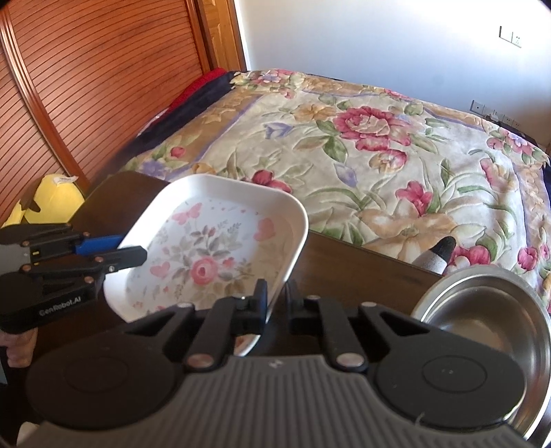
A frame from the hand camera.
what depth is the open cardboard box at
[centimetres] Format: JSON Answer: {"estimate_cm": null}
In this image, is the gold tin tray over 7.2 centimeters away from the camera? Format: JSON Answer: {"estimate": null}
